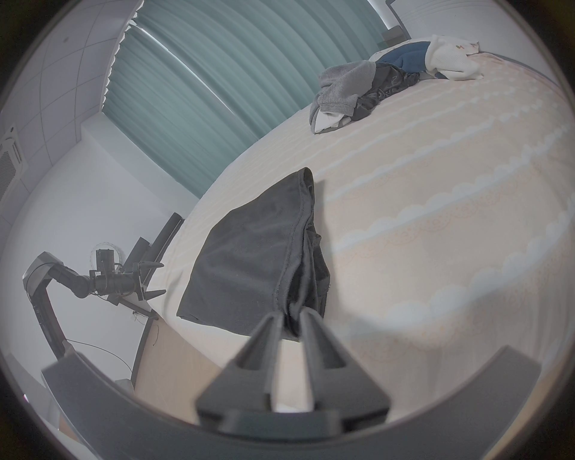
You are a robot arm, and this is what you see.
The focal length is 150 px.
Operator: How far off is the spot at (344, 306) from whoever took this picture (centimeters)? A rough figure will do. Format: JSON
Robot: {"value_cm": 11}
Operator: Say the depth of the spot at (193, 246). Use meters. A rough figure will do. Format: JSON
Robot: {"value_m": 0.49}
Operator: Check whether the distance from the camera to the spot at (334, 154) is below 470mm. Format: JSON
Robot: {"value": true}
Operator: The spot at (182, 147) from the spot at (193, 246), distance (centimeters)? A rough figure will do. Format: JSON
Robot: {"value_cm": 207}
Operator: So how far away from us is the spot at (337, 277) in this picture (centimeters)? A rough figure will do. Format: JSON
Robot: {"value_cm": 12}
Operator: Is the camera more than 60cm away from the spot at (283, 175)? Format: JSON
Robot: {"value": false}
